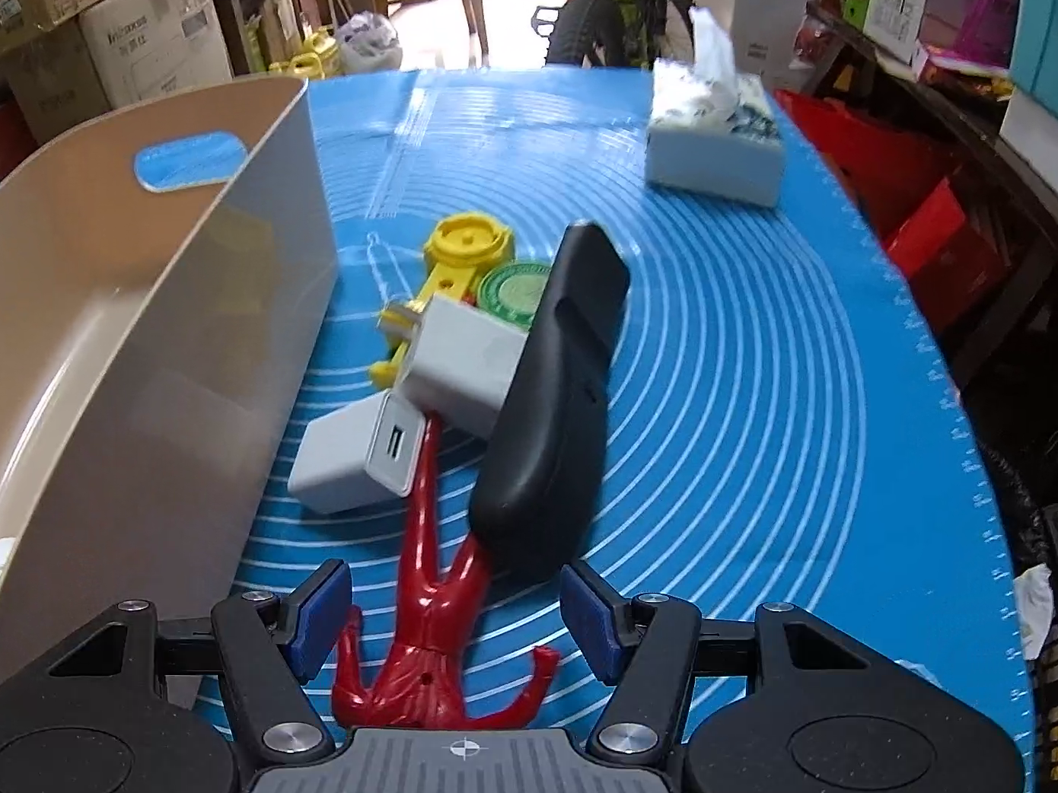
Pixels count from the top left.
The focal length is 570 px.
sensor-to-tissue box located at (702, 150) distance: 299 mm
the white charger plug located at (355, 459) width estimate: 51 mm
nearest to cam (the white charger plug located at (355, 459)|the bicycle located at (634, 16)): The white charger plug
